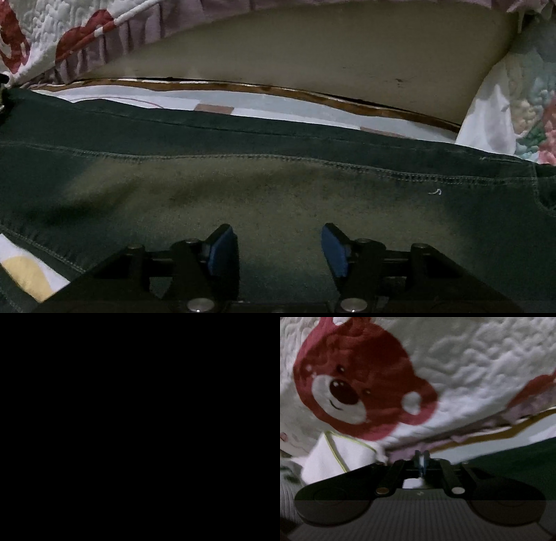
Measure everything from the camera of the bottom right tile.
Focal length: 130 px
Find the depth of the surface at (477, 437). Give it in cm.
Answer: 19.6 cm
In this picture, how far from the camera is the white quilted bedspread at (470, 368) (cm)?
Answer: 13.9 cm
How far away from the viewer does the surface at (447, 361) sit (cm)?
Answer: 13.9 cm
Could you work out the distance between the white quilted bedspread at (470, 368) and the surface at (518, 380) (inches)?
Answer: 2.8 in
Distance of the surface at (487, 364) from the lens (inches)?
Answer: 5.1 in
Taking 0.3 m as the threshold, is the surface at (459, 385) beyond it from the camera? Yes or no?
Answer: no
